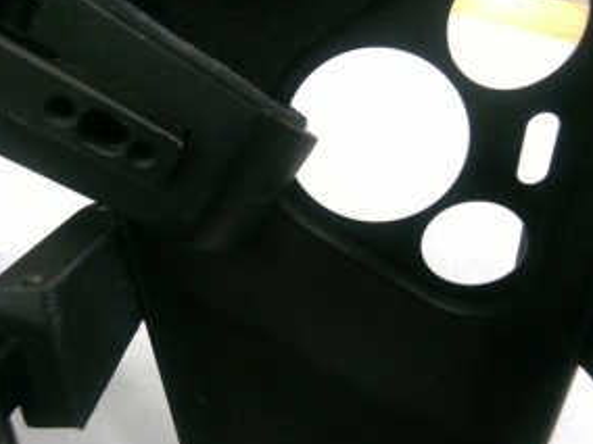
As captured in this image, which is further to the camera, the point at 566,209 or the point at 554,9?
the point at 554,9

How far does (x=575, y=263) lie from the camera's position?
0.246 ft

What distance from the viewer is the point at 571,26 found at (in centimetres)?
37.7

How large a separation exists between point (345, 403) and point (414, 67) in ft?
0.970

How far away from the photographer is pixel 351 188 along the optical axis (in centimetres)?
26.3

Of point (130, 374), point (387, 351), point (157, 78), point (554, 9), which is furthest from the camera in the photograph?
point (554, 9)

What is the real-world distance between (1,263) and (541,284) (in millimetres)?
285

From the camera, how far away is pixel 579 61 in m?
0.066

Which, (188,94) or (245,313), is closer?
(188,94)

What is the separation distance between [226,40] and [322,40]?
1.5cm

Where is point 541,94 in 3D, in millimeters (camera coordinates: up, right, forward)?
(19, 37, 69)

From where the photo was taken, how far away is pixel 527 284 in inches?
3.08

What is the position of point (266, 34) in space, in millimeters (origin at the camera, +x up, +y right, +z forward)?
(29, -5, 70)

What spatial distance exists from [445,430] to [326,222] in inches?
1.91

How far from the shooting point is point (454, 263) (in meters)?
0.222

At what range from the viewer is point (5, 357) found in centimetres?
6.7

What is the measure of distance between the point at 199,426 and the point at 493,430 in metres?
0.060

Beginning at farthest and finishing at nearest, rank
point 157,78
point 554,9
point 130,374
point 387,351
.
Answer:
point 554,9 → point 130,374 → point 387,351 → point 157,78

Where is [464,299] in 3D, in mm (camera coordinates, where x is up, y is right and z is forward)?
(-14, 30, 81)

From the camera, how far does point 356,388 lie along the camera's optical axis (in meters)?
0.088

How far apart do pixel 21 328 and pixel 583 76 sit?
9.2 cm

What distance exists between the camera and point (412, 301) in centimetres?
8.1

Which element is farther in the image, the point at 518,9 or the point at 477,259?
the point at 518,9
